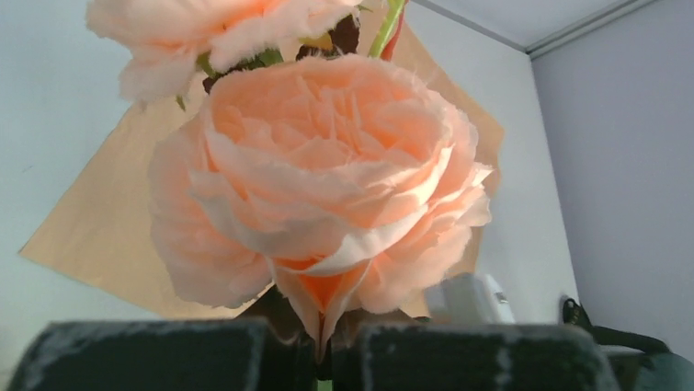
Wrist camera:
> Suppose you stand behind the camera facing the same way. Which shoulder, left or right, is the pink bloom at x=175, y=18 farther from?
right
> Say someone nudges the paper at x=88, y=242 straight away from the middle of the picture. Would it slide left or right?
left
